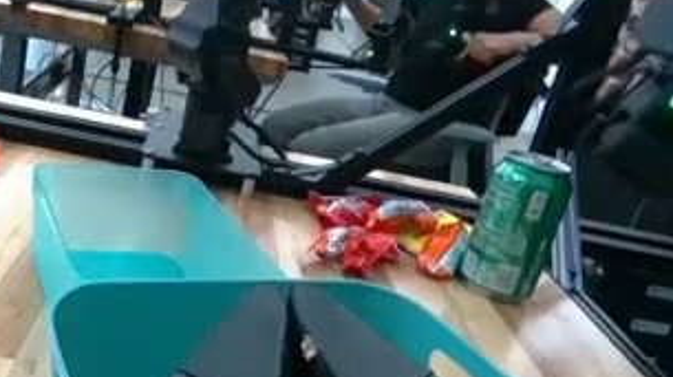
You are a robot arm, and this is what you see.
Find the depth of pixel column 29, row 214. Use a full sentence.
The distance between the lens and pixel column 29, row 214 is 22.0 inches.
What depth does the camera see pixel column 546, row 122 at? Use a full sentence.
From the lens, pixel column 546, row 122 is about 31.4 inches away.
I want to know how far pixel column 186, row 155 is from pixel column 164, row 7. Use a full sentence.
A string stretched from pixel column 186, row 155 to pixel column 164, row 7 would measure 53.3 inches.
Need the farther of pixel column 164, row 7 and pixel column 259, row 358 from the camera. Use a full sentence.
As for pixel column 164, row 7 and pixel column 259, row 358, the farther away is pixel column 164, row 7.
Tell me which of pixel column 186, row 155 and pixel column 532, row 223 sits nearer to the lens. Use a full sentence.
Measured from the camera, the closer of pixel column 186, row 155 and pixel column 532, row 223 is pixel column 532, row 223.
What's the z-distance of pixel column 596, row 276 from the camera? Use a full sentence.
The camera sees pixel column 596, row 276 at a depth of 33.4 inches.
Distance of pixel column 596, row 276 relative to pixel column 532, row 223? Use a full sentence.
The distance separating pixel column 532, row 223 and pixel column 596, row 276 is roughly 10.0 inches.
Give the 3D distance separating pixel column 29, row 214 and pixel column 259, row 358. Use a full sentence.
Measured point to point, pixel column 29, row 214 and pixel column 259, row 358 are 21.3 inches apart.
